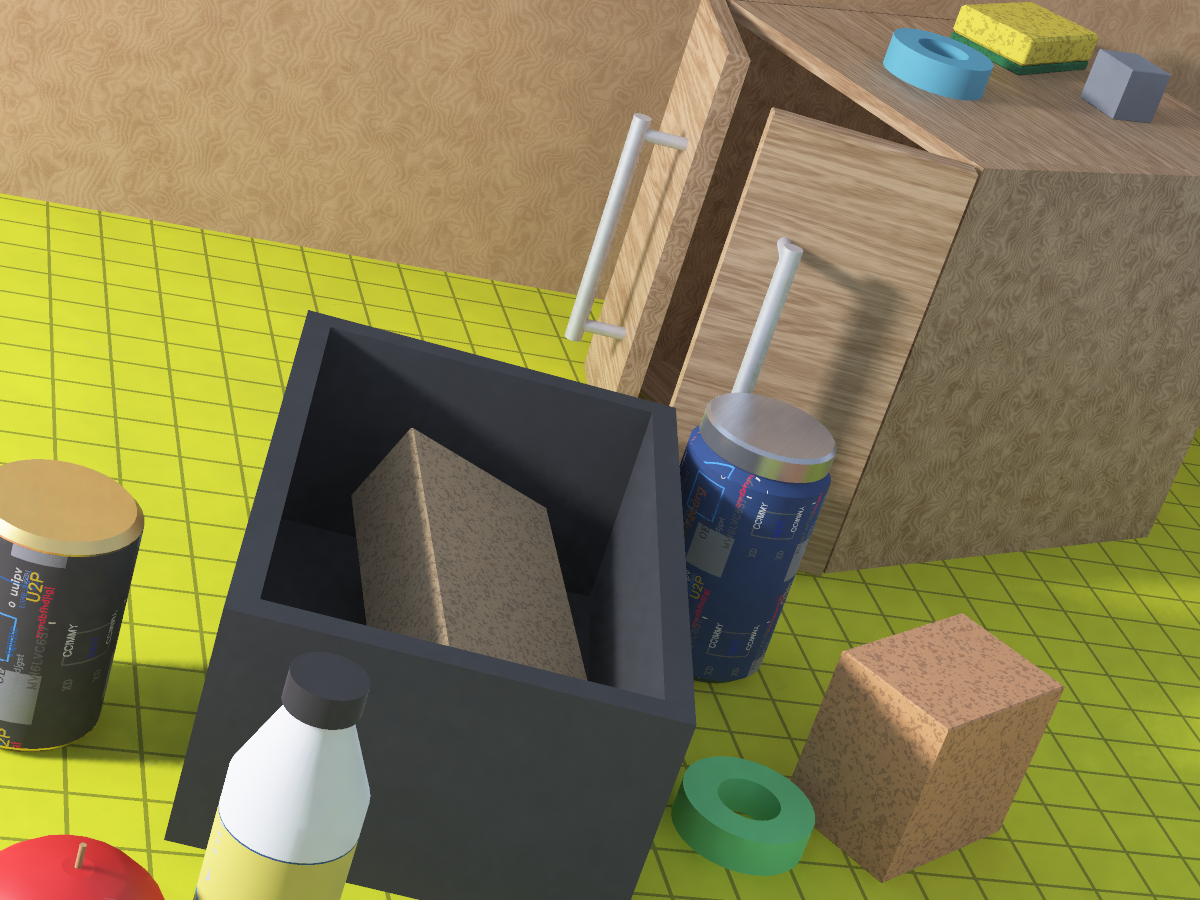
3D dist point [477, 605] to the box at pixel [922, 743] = 0.2 metres
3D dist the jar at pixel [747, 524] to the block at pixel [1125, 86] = 0.4 metres
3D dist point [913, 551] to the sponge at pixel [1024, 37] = 0.3 metres
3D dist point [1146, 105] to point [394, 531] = 0.6 metres
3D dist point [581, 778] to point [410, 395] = 0.3 metres
